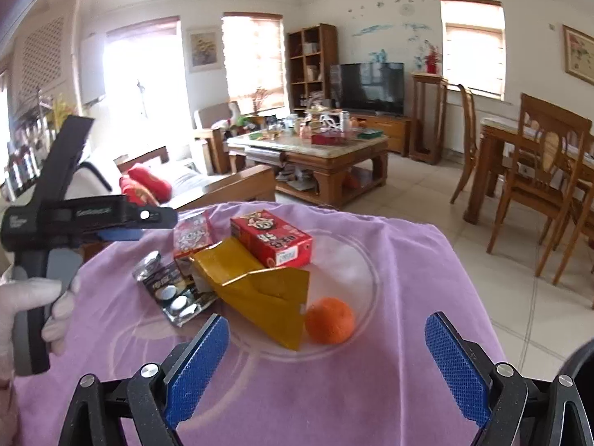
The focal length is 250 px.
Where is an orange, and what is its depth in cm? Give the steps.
Position in the image: (329, 319)
Endpoints: (304, 321), (355, 321)
Size in pixels = 355 - 304 = 51 px
Actual size ≈ 3.8 cm
Depth = focal length · actual size / size in pixels = 250 · 3.8 / 51 = 18.6 cm
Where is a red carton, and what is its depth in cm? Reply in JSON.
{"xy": [273, 237], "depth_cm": 24.3}
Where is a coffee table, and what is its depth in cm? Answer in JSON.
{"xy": [314, 155], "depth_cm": 160.9}
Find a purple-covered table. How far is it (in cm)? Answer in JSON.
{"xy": [322, 426], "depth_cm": 13.2}
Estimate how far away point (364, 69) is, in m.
2.822
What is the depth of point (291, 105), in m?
3.831
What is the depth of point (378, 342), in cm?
17.8
